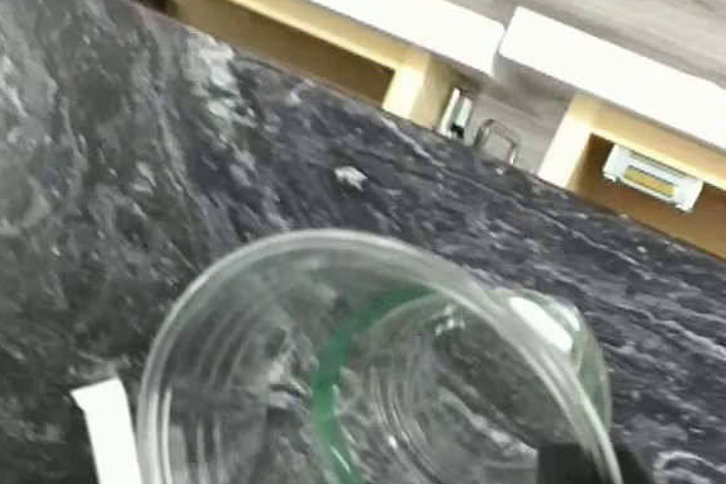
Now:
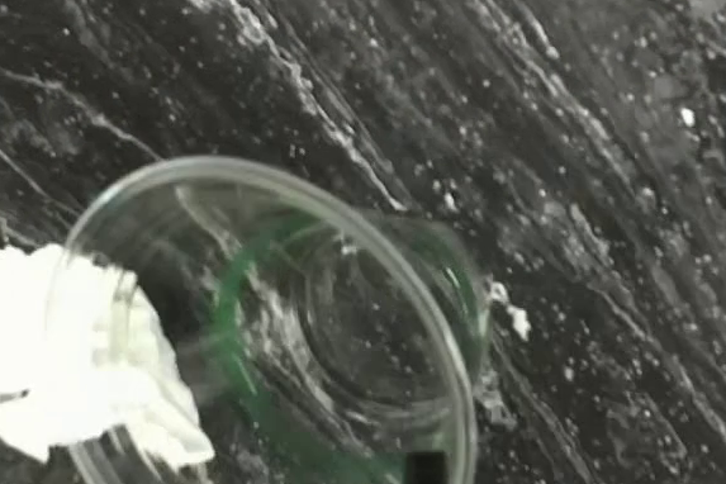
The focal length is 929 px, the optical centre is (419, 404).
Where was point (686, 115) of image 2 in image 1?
out of view
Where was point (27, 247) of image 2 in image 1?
out of view
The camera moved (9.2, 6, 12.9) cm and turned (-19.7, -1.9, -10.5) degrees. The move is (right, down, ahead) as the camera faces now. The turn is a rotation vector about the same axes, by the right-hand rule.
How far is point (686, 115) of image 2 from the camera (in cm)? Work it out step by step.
Same point in image 1: out of view, so can't triangulate
Depth by eye ≈ 20.0 cm
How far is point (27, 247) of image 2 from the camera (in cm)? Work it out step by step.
Same point in image 1: out of view, so can't triangulate
Depth by eye ≈ 28.0 cm
